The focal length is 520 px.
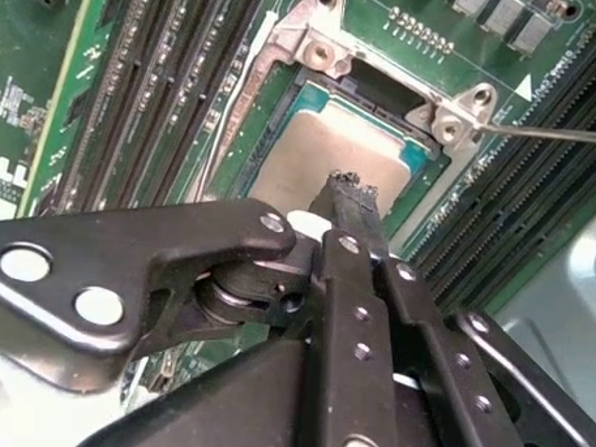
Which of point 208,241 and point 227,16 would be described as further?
point 227,16

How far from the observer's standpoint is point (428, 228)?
184 millimetres

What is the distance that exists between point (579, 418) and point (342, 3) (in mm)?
119

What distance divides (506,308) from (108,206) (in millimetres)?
154

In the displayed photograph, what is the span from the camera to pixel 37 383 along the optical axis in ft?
0.219

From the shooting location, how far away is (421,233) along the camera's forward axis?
0.185 m

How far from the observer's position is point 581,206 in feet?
0.580

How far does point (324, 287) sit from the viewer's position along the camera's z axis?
98mm

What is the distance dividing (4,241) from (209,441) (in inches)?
1.54

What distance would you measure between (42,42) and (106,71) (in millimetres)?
21

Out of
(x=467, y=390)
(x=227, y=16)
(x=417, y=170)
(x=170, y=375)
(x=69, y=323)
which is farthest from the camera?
(x=170, y=375)

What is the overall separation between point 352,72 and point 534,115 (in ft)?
0.195

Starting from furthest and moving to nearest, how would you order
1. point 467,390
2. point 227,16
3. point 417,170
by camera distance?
point 417,170
point 227,16
point 467,390

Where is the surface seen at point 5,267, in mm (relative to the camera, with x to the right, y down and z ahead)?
(-38, 6, 67)

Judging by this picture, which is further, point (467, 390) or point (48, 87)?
point (48, 87)

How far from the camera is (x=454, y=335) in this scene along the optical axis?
104 mm

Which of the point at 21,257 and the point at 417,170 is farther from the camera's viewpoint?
the point at 417,170

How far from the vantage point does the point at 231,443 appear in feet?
0.207

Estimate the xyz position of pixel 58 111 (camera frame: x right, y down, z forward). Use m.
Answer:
(-0.061, -0.028, 0.132)

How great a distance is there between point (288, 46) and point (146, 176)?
0.062 meters

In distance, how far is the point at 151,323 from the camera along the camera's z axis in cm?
9.5

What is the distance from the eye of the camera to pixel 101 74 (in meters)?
0.151

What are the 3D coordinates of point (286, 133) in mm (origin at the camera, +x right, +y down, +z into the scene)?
(-3, -27, 157)
